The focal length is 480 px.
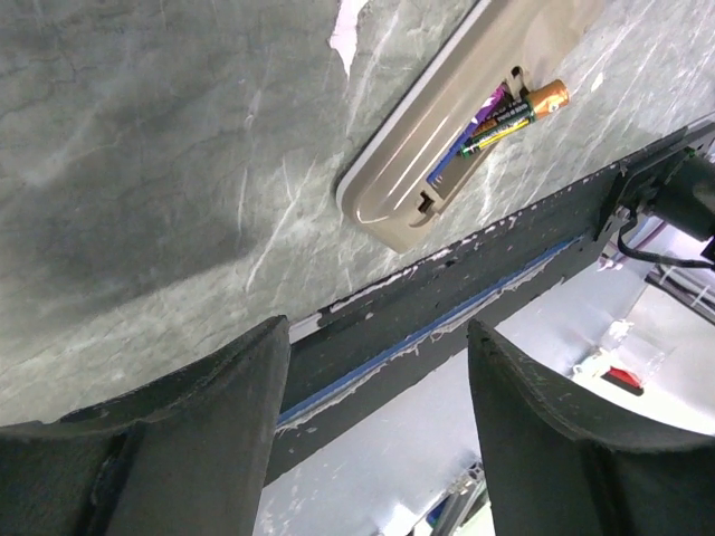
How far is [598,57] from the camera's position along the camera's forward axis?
23.7 cm

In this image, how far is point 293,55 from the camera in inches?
5.27

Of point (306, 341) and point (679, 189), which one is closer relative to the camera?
point (306, 341)

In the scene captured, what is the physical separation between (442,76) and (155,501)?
0.468 feet

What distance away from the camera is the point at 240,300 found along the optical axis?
0.180m

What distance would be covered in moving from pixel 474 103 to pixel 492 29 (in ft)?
0.078

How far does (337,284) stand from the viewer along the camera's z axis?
211mm

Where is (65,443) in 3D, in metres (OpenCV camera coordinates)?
(-0.030, 0.018, 0.051)

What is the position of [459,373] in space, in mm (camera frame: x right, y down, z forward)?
(82, 85, 381)

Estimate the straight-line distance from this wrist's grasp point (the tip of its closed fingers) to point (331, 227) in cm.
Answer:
5.3

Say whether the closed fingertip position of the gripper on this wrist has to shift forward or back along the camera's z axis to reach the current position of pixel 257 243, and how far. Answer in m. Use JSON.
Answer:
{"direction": "forward", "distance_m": 0.018}

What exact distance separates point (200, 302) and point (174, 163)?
0.175ft

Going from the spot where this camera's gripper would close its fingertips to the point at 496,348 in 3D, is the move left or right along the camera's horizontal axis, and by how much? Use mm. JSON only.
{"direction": "right", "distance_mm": 26}

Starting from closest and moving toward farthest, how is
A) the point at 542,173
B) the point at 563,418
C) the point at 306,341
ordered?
the point at 563,418 → the point at 306,341 → the point at 542,173

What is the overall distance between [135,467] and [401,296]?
195mm

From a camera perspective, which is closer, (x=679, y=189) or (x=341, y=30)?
(x=341, y=30)

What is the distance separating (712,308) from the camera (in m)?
0.673

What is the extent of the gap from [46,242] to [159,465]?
79 millimetres

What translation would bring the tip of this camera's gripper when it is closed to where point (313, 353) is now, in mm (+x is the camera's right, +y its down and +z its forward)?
(-27, 22, 81)

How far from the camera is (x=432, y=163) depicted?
0.541 ft

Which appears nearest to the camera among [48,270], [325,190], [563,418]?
[563,418]

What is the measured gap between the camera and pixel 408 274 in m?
0.242

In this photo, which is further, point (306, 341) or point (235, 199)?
point (306, 341)

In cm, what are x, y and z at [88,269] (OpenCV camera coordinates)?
(-7.2, 0.0, 13.5)

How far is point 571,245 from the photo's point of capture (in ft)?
1.220

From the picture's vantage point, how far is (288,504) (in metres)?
0.311

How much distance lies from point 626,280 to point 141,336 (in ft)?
2.093
